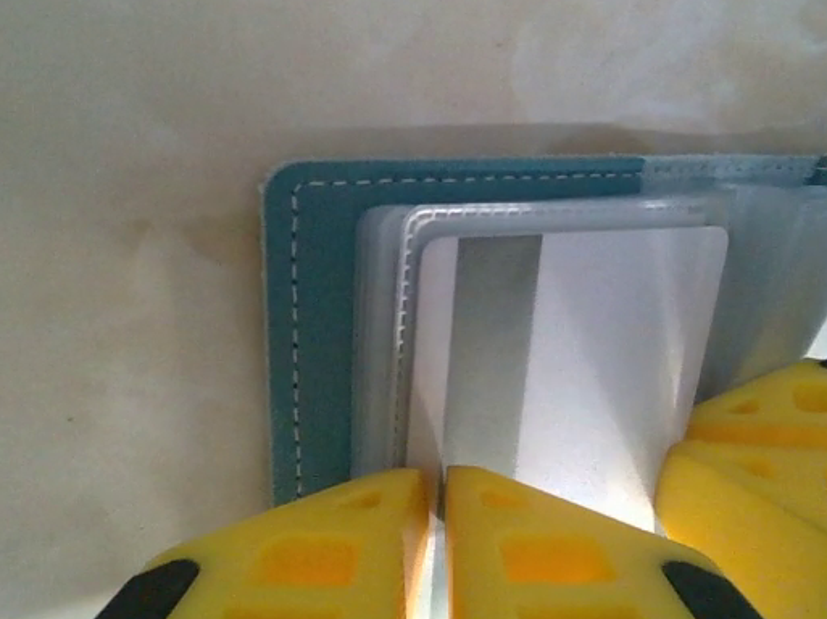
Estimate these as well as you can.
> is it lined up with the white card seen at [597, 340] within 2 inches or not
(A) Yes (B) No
A
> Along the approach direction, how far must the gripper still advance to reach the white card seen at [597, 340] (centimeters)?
1.4 centimeters
